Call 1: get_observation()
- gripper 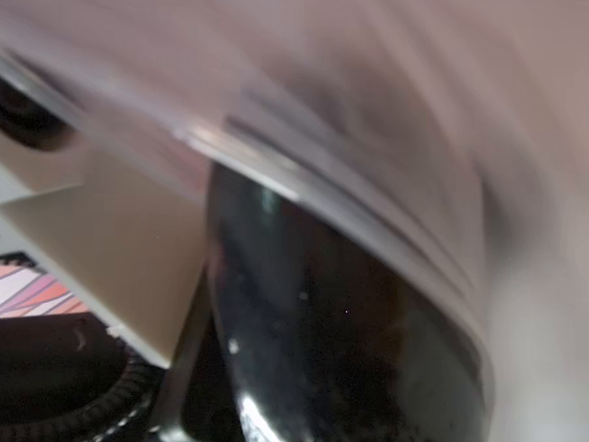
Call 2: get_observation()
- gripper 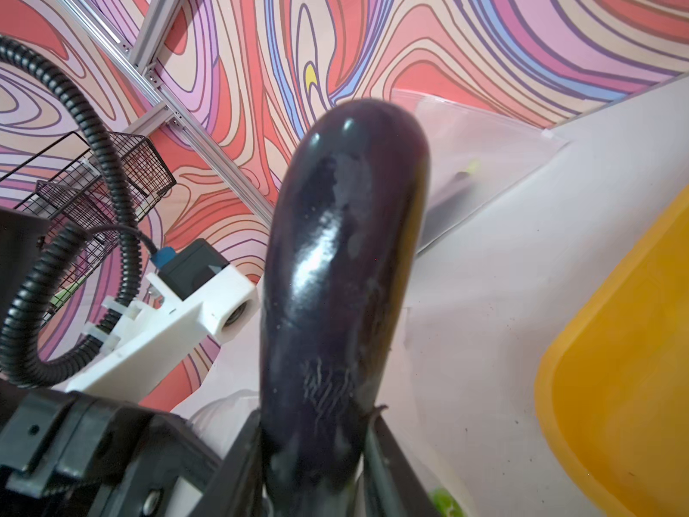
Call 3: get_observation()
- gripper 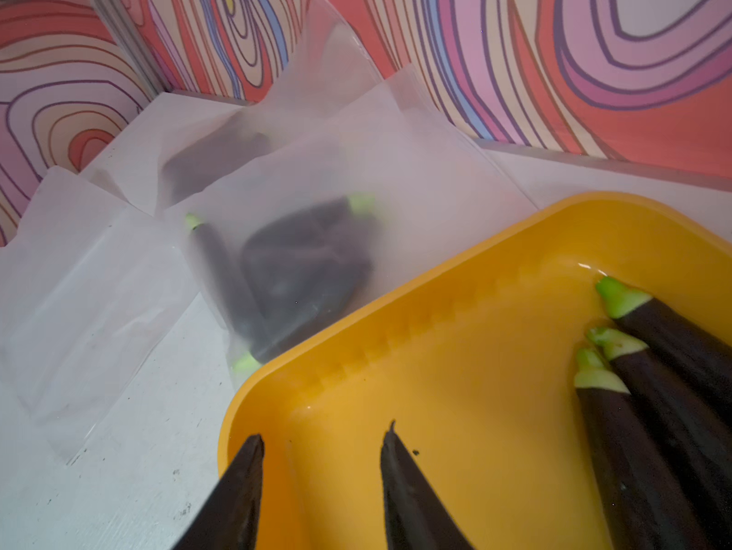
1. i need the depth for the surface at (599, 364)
0.257 meters
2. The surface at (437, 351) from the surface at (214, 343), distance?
0.222 meters
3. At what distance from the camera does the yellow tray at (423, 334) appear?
0.285 meters
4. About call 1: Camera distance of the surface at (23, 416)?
0.164 meters
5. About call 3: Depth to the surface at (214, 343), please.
0.303 meters
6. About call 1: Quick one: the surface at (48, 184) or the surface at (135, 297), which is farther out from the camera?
the surface at (135, 297)
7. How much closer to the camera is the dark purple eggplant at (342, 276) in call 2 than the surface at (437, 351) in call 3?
0.219 meters
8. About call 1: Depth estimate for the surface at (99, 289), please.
0.120 meters
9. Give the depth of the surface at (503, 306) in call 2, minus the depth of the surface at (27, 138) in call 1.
0.187 meters
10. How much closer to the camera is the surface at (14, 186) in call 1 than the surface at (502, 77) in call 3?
0.267 meters
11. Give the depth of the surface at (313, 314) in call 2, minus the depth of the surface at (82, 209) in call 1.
-0.053 meters
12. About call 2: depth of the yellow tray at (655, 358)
0.204 meters
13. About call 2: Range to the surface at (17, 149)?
0.409 meters
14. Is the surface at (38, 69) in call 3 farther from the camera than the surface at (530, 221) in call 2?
yes
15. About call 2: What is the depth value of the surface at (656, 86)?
0.373 meters
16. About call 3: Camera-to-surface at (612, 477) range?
0.213 meters
